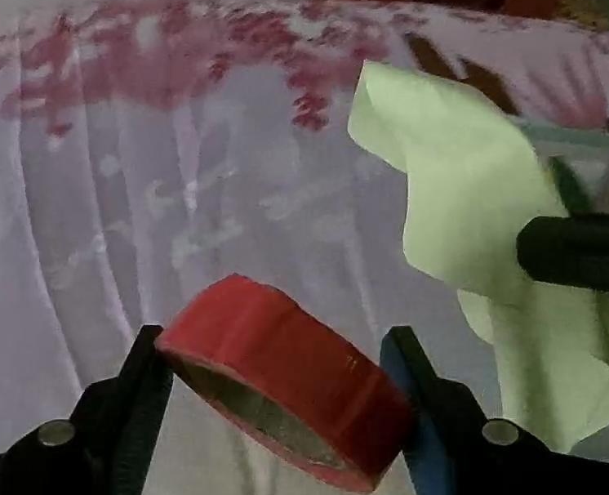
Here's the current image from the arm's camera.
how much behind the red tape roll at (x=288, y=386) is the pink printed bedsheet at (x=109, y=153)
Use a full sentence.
How much farther the pink printed bedsheet at (x=109, y=153) is than the red tape roll at (x=288, y=386) from the camera: 20.2cm.

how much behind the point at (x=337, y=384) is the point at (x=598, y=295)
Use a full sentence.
How much farther the point at (x=598, y=295) is than the point at (x=337, y=384) from the camera: 5.2cm.

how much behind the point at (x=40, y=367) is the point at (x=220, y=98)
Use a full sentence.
How much farther the point at (x=220, y=98) is than the point at (x=40, y=367) from the camera: 12.1cm.

